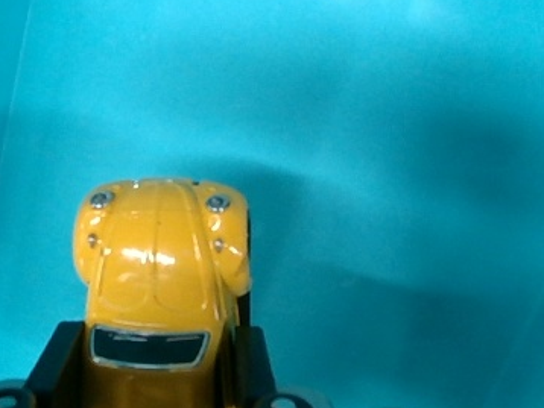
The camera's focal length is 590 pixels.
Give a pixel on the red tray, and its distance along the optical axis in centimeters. I can't spot any red tray.
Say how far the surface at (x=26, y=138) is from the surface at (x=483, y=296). ~19.4 cm
